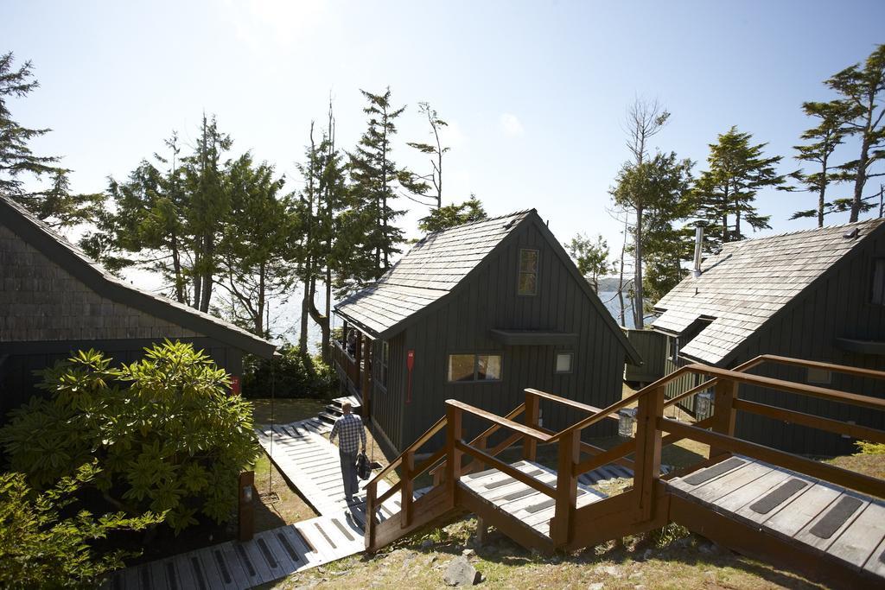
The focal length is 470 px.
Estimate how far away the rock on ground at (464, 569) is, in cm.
457.8
